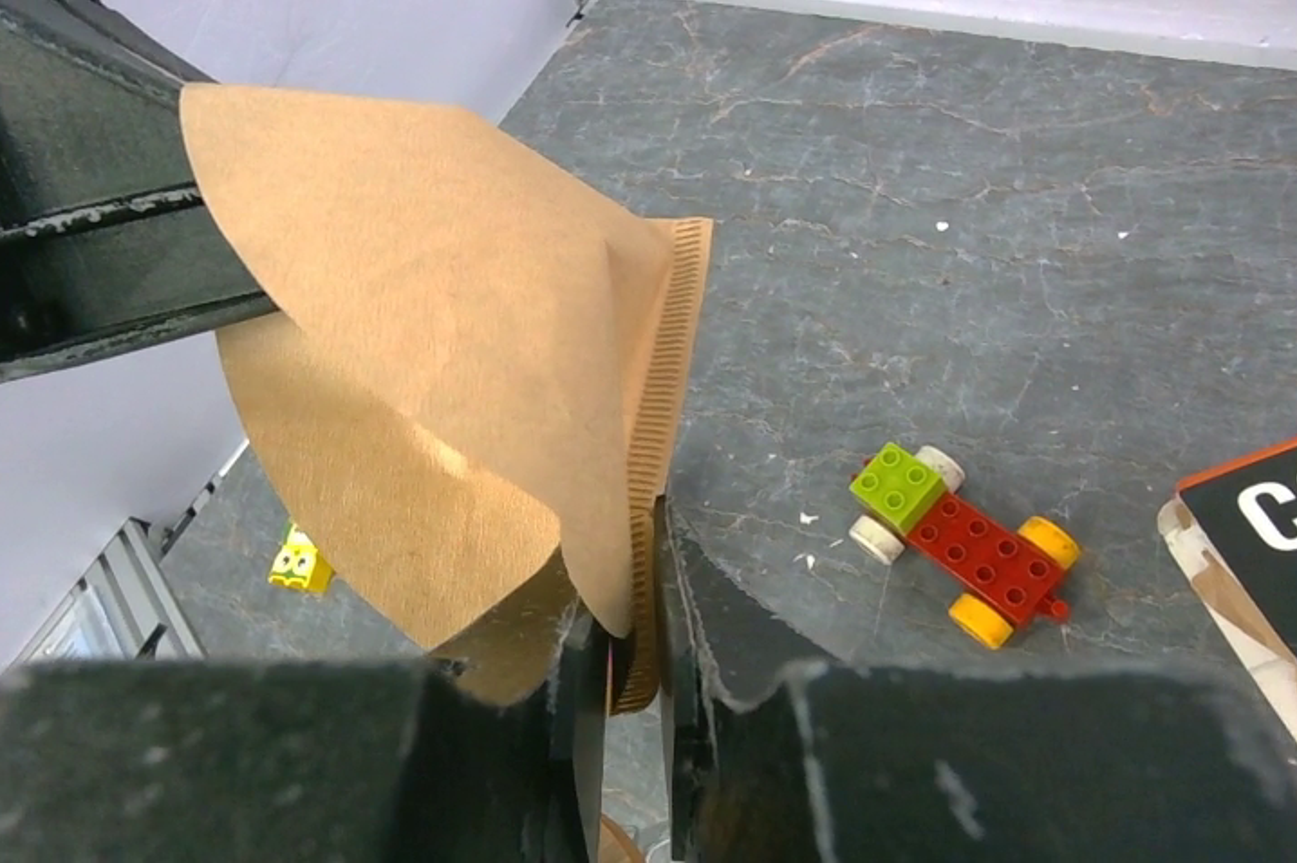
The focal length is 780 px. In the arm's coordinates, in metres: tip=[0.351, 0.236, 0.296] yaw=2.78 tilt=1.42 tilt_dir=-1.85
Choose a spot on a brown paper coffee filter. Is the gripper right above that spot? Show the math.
Brown paper coffee filter: pixel (461, 376)
Where the gripper would land: (632, 519)
Offset right in the image ≈ -0.002 m
Offset up in the image ≈ 0.003 m
Image right, in the arm's axes = (cos(yaw), sin(yaw)) = (cos(2.78), sin(2.78)) = (-0.935, 0.354)
Image up, in the arm's axes = (-sin(yaw), cos(yaw)) = (-0.354, -0.935)
Move = offset right × image right + offset up × image up = -0.002 × (-0.935, 0.354) + 0.003 × (-0.354, -0.935) = (0.001, -0.004) m
New position = tip + move = (0.351, 0.236) + (0.001, -0.004) = (0.352, 0.232) m
Distance to move = √(0.001² + (-0.004)²) = 0.004 m
Lined up (within 0.02 m)? 0.004 < 0.02, so yes
